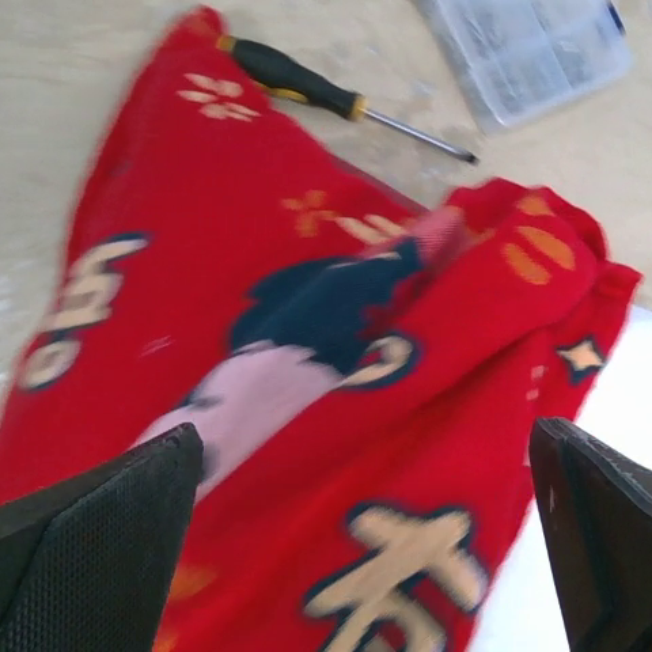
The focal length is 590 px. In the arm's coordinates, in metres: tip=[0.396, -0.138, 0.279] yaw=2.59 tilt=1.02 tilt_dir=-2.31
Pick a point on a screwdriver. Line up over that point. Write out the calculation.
Screwdriver: at (290, 82)
Where the gripper would land: (339, 424)
Gap right in the picture ≈ -0.003 m
Gap up in the picture ≈ 0.230 m
Picture right, in the arm's axes = (cos(yaw), sin(yaw)) = (cos(2.59), sin(2.59)) = (-0.852, 0.524)
Picture up, in the arm's axes = (-sin(yaw), cos(yaw)) = (-0.524, -0.852)
Move = gap right × picture right + gap up × picture up = -0.003 × (-0.852, 0.524) + 0.230 × (-0.524, -0.852) = (-0.118, -0.198) m
Goal = tip + move = (0.396, -0.138) + (-0.118, -0.198) = (0.278, -0.336) m
Distance to move = √((-0.118)² + (-0.198)²) = 0.230 m
Lined up already (within 0.02 m)? 0.230 ≥ 0.02, so no
